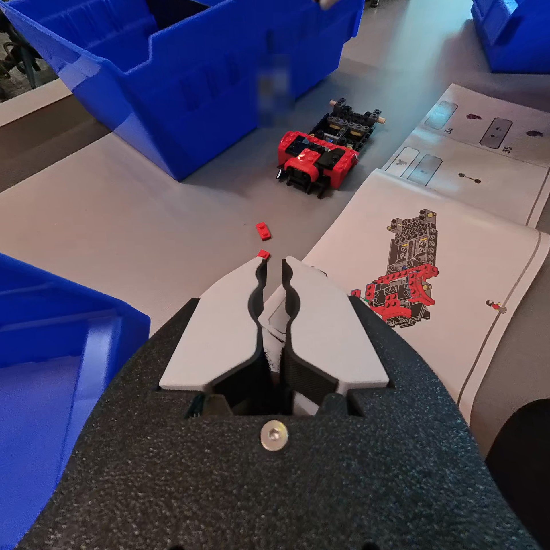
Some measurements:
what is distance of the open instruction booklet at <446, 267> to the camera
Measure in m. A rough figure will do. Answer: 0.16 meters.
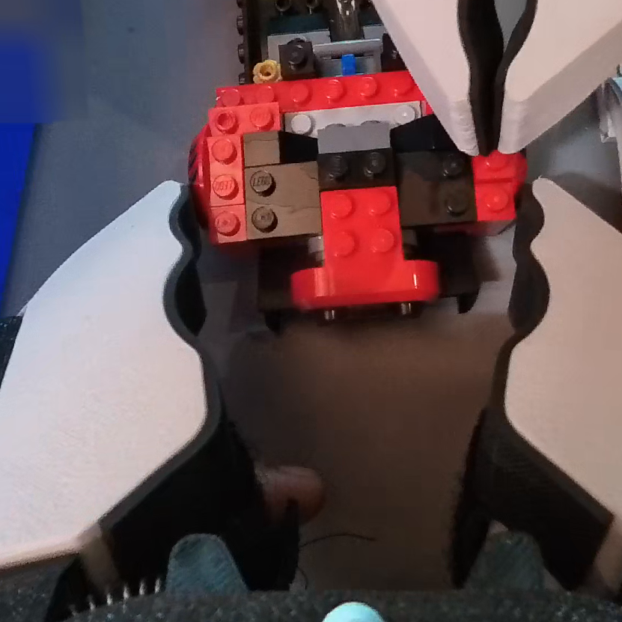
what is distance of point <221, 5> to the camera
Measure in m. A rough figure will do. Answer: 0.16 meters.
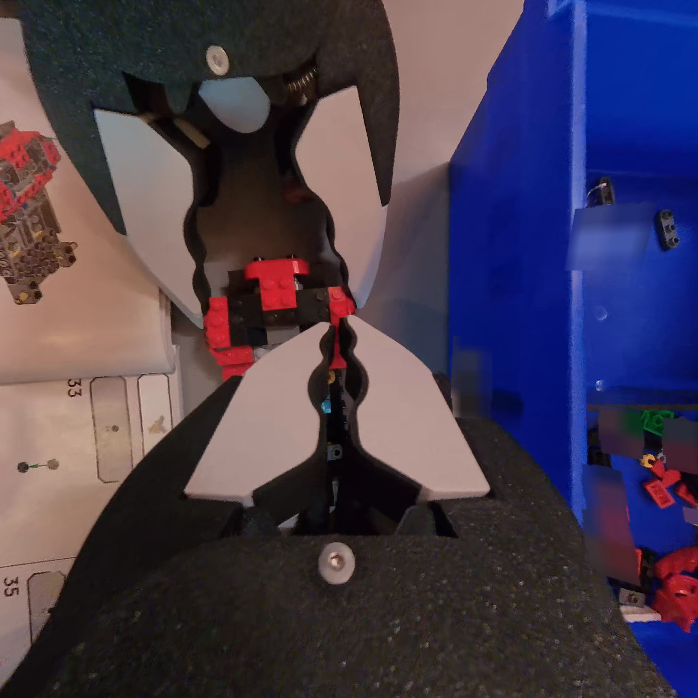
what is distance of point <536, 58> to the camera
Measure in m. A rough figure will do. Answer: 0.10 meters.
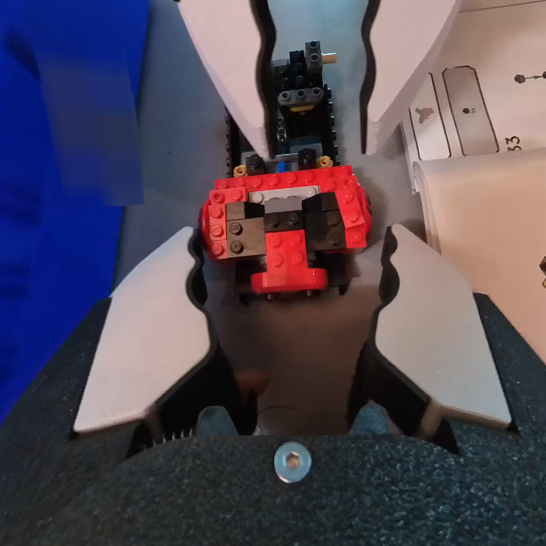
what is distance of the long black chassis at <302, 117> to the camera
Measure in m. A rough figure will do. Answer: 0.15 meters.
